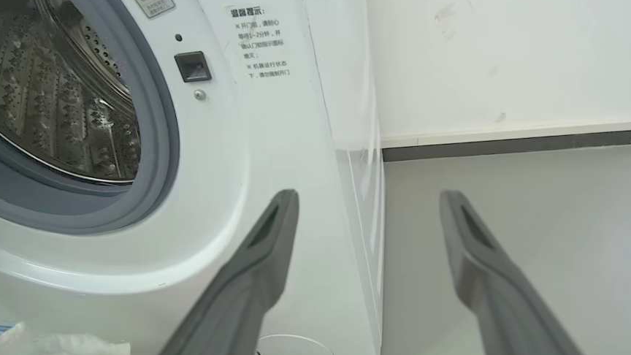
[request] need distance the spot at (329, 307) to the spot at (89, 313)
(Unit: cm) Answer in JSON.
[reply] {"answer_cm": 32.6}
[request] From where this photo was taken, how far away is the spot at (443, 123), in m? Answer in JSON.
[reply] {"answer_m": 0.890}
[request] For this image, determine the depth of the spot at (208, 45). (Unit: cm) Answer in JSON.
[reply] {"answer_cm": 27.6}
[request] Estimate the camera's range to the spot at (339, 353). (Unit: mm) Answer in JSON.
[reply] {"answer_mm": 479}
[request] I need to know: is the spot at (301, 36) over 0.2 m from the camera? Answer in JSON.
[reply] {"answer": true}
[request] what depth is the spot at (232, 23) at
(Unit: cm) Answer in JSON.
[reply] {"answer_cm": 24.3}
